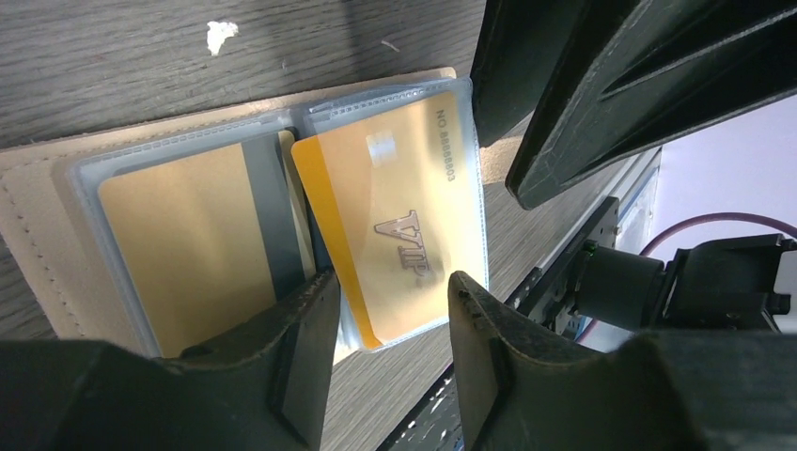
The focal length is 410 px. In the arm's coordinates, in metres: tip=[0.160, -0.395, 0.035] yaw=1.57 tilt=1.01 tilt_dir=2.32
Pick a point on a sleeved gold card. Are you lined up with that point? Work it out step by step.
Sleeved gold card: pixel (404, 216)
Going straight down, the gripper lands at: (391, 276)
Offset right in the image ≈ -0.001 m
Offset up in the image ≈ 0.024 m
Image right, in the arm's axes = (cos(yaw), sin(yaw)) = (cos(1.57), sin(1.57)) = (0.001, 1.000)
Image up, in the arm's axes = (-sin(yaw), cos(yaw)) = (-1.000, 0.001)
Move = offset right · image right + offset up · image up = -0.001 · (0.001, 1.000) + 0.024 · (-1.000, 0.001) = (-0.024, -0.001) m
New position = tip + move = (0.160, -0.395) + (-0.024, -0.001) = (0.136, -0.396) m
Distance to move = √((-0.024)² + (-0.001)²) = 0.024 m
Lined up (within 0.02 m)? 0.024 ≥ 0.02, so no
